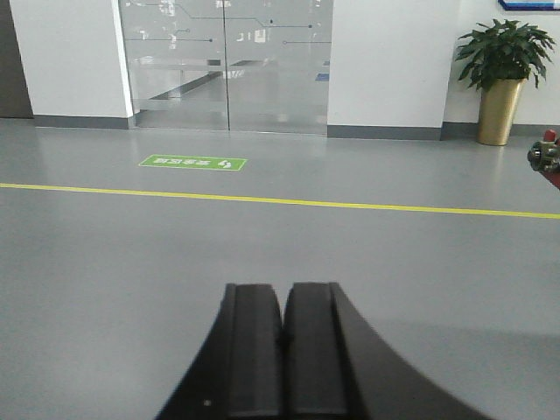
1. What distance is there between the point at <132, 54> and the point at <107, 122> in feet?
The straight-line distance between the point at <132, 54> and the point at <107, 122> is 2.1ft.
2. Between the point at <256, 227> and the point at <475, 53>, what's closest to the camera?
For the point at <256, 227> versus the point at <475, 53>, closer to the camera is the point at <256, 227>.
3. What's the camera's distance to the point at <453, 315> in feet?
The camera is separated from the point at <453, 315> by 5.1ft.
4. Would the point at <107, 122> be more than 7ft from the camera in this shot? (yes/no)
yes
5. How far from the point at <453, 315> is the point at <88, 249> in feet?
The straight-line distance between the point at <88, 249> and the point at <453, 315> is 5.0ft.
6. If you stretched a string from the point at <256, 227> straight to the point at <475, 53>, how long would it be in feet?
Straight-line distance, the point at <256, 227> to the point at <475, 53>: 7.9ft.
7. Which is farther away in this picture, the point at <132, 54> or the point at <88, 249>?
Comparing the point at <132, 54> with the point at <88, 249>, the object at greater depth is the point at <132, 54>.
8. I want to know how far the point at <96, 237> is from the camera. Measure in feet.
Relative to the camera, the point at <96, 237> sits at a depth of 6.9ft.
